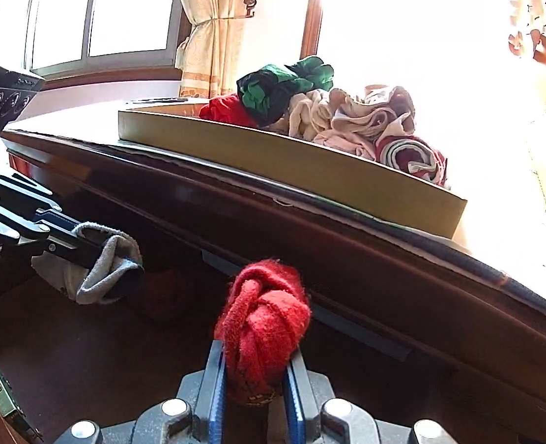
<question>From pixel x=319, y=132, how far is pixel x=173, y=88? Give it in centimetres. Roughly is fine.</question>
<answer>124 cm</answer>
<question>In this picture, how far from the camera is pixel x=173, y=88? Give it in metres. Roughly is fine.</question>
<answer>1.29 m</answer>
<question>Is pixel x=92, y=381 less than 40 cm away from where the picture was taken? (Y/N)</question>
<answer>Y</answer>
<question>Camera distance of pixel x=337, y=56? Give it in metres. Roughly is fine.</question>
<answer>1.24 m</answer>
